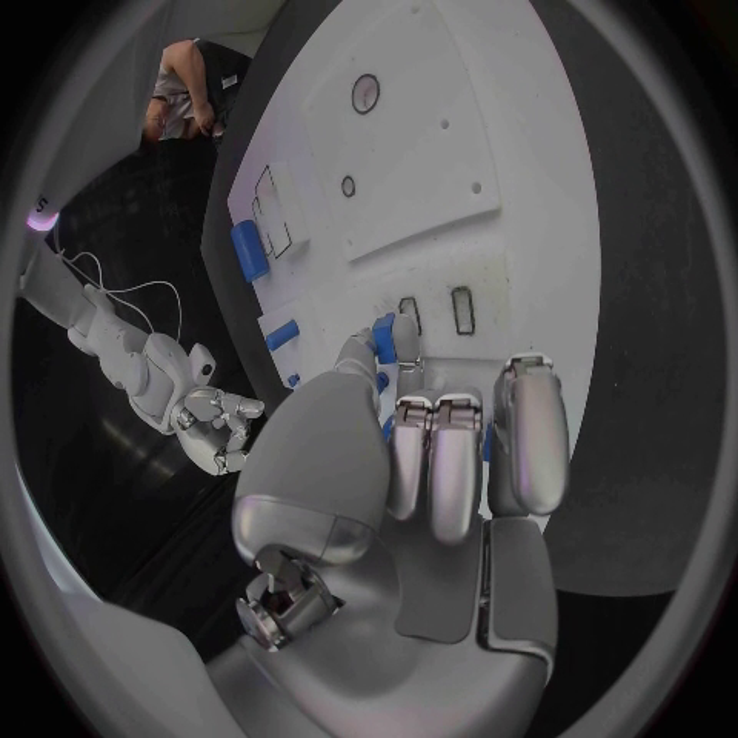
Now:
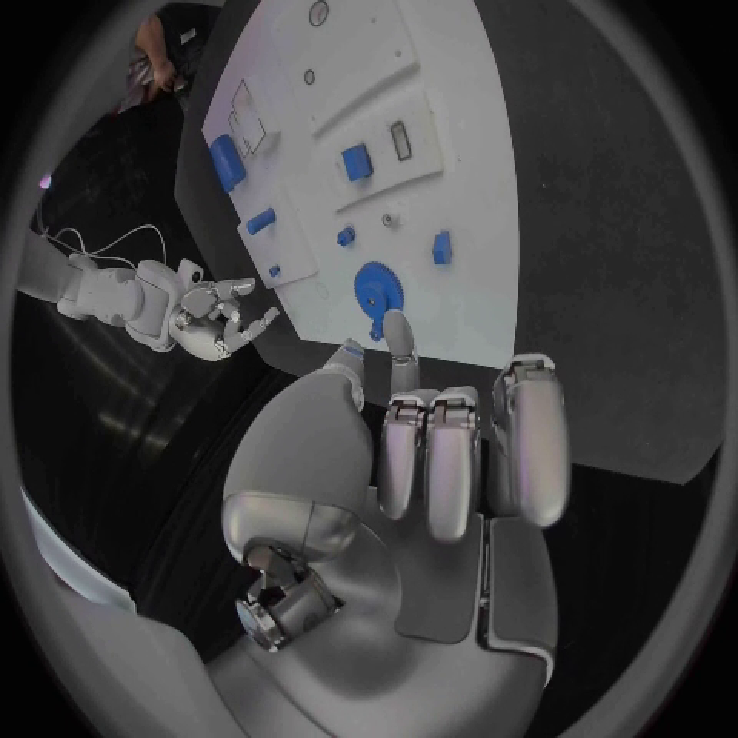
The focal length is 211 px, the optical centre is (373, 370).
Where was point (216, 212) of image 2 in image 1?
[238, 289]
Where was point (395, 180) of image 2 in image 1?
[450, 353]
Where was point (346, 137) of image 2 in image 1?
[392, 282]
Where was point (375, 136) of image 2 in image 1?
[431, 294]
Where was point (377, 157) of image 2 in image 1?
[429, 320]
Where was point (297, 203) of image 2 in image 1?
[324, 326]
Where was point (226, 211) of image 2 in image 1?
[248, 293]
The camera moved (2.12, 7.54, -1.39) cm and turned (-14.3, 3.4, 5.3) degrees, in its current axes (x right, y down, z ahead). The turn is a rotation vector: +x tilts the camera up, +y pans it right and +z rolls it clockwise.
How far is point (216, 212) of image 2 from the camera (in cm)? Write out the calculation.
In image 1: (238, 289)
Lens distortion: too large to triangulate
Estimated depth ≈ 32.0 cm
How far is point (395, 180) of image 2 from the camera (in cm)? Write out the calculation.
In image 1: (450, 353)
Lens distortion: too large to triangulate
Estimated depth ≈ 14.1 cm
